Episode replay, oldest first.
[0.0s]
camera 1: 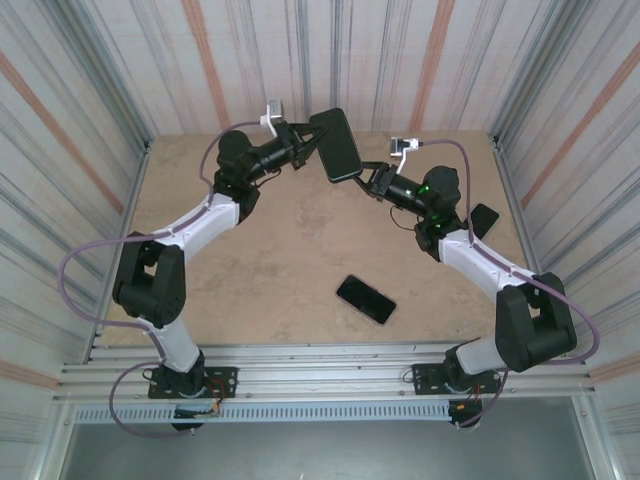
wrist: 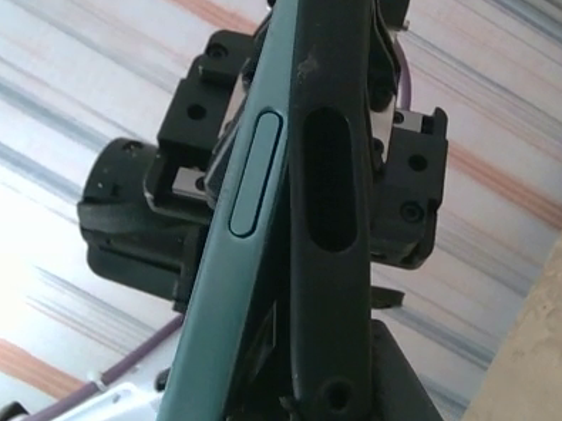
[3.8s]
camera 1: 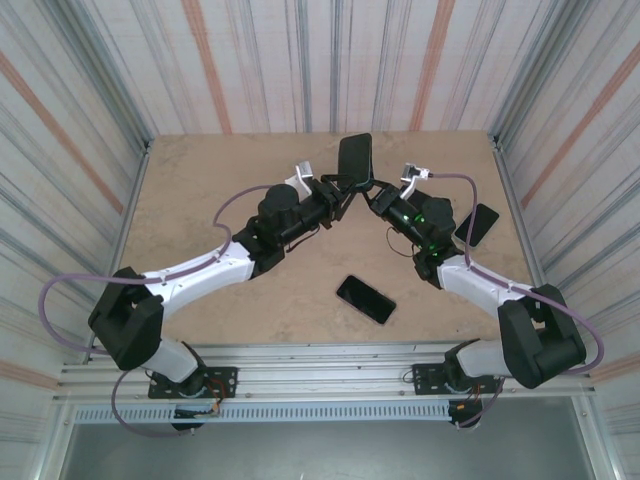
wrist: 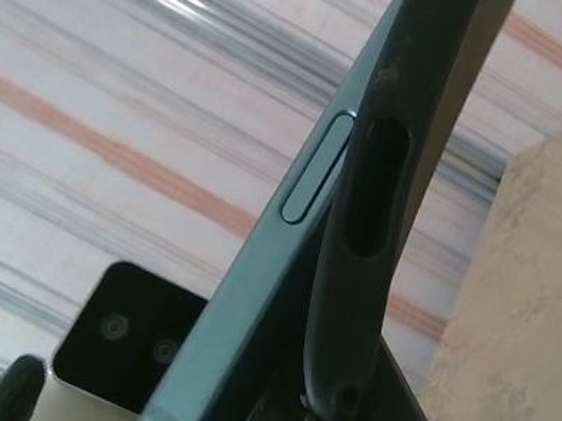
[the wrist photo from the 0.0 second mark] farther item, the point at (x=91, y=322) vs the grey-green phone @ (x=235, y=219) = the point at (x=91, y=322)
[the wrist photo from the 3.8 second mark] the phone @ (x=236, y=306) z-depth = 8.5 cm
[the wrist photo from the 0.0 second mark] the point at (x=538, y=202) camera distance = 76.3 cm
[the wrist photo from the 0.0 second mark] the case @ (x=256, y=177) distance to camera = 8.6 cm
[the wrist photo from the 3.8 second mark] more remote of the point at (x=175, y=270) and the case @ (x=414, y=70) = the point at (x=175, y=270)
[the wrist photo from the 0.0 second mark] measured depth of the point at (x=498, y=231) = 76.6 cm
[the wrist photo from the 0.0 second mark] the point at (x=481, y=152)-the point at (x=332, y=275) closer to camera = the point at (x=332, y=275)
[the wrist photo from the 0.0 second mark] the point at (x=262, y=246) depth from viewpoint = 8.4 cm
